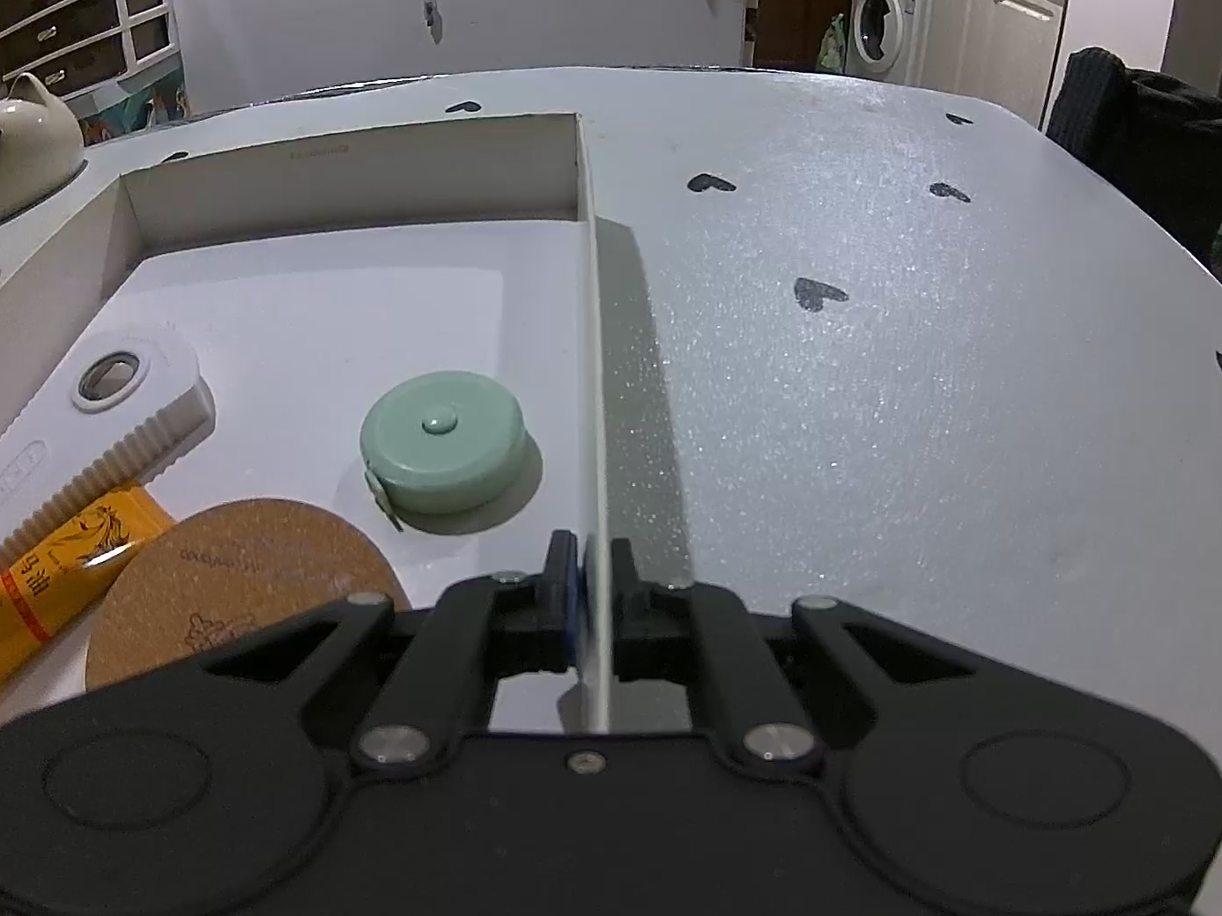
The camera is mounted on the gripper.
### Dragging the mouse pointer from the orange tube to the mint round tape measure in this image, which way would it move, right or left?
Right

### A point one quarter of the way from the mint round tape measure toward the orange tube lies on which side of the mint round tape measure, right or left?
Left

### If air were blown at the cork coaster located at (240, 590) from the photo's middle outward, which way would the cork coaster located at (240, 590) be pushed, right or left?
Left

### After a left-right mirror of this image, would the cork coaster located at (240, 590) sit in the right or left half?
Right

